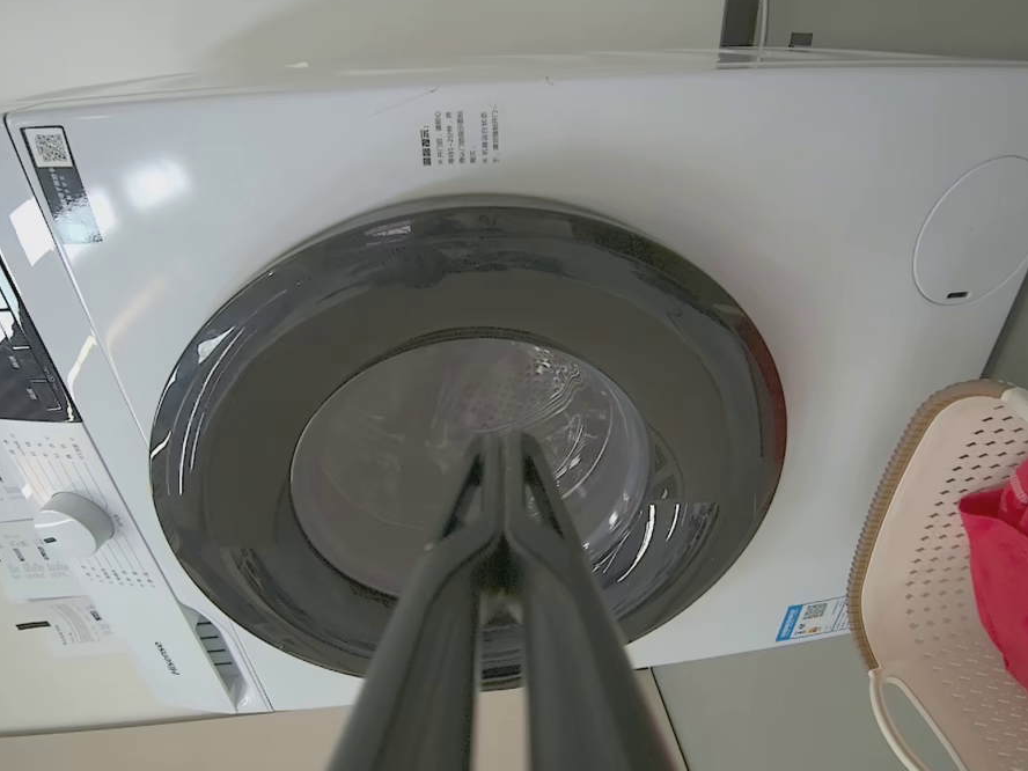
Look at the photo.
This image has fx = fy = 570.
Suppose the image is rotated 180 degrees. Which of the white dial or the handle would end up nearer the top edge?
the handle
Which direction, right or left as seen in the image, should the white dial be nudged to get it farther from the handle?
left
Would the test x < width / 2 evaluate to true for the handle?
no
